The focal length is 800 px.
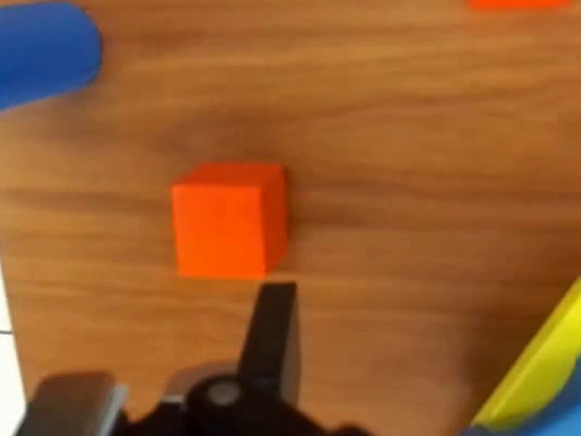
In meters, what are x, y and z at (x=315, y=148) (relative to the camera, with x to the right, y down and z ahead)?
(0.008, -0.023, 0.263)

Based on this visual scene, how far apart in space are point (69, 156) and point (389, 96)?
0.12 m

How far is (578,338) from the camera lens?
0.23 metres

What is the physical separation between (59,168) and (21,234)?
0.03 metres

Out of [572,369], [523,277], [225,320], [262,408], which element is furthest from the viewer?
[225,320]

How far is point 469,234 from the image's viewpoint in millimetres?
257

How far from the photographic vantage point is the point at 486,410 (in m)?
0.24

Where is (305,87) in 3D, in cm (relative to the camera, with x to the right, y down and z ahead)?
(0.5, -4.2, 25.7)

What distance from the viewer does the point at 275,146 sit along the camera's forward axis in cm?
26.7

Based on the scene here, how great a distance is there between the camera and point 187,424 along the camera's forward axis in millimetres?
113

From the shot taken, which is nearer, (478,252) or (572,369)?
(572,369)

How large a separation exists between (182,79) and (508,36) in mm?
106

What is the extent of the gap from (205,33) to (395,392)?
0.14m

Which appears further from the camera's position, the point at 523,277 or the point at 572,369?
the point at 523,277

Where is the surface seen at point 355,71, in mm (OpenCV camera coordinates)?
(21, -46, 250)

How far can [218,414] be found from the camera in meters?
0.11

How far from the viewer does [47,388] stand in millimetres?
117

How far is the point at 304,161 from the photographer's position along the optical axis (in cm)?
26.6

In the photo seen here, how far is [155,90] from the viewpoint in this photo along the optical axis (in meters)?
0.27

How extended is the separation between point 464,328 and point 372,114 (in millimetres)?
80

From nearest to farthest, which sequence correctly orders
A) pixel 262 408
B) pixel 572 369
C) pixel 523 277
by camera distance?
pixel 262 408 < pixel 572 369 < pixel 523 277

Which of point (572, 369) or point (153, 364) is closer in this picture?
point (572, 369)

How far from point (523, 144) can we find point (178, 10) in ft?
0.38
